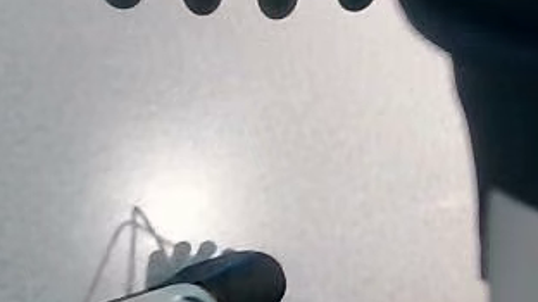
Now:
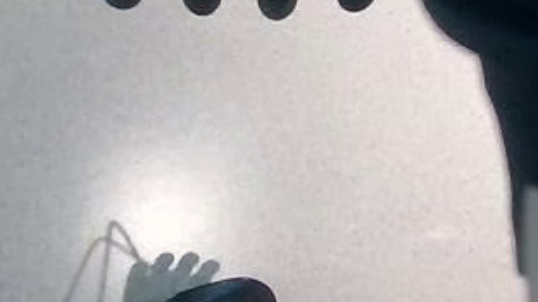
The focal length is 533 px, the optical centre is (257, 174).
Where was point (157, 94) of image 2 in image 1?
[156, 67]
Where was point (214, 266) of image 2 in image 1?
[217, 243]
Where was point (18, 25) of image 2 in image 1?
[12, 1]
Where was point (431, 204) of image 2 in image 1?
[441, 171]
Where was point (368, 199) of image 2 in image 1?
[375, 168]
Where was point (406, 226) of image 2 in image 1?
[415, 195]
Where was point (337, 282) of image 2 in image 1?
[346, 252]
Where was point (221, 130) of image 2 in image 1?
[223, 102]
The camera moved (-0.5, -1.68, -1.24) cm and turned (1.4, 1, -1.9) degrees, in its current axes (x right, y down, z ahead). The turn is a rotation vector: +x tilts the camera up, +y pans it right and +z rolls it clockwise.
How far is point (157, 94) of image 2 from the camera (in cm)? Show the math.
Match in image 1: (156, 67)
Lens distortion: small
Corrected for the turn = (156, 67) rotated by (-1.4, -1, 1.9) degrees = (150, 77)
Parallax in y = 77 - 94 = -17 px
Pixels from centre = 77 - 174 = -97 px
Depth = (focal length × move down - pixels from centre × move ahead) / parallax = (533 × (-1.68) - (-97) × (-1.24)) / (-17) = (-895.44 - 120.28) / (-17) = -1015.72 / (-17) = 59.7 cm
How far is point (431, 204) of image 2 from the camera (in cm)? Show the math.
Match in image 1: (441, 171)
Lens distortion: small
Corrected for the turn = (441, 171) rotated by (-1.4, -1, 1.9) degrees = (430, 190)
Parallax in y = 190 - 204 = -14 px
Pixels from centre = 190 - 174 = 16 px
Depth = (focal length × move down - pixels from centre × move ahead) / parallax = (533 × (-1.68) - 16 × (-1.24)) / (-14) = (-895.44 - (-19.84)) / (-14) = -875.6 / (-14) = 62.5 cm
